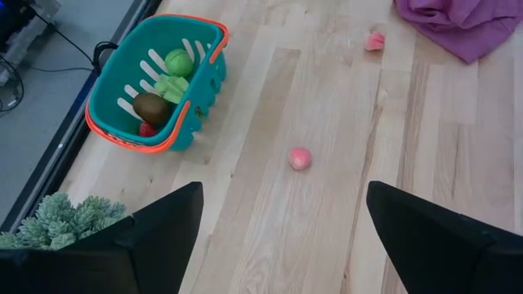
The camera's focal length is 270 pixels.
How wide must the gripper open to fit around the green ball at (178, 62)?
roughly 0.044 metres

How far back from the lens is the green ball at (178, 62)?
roughly 0.467 metres

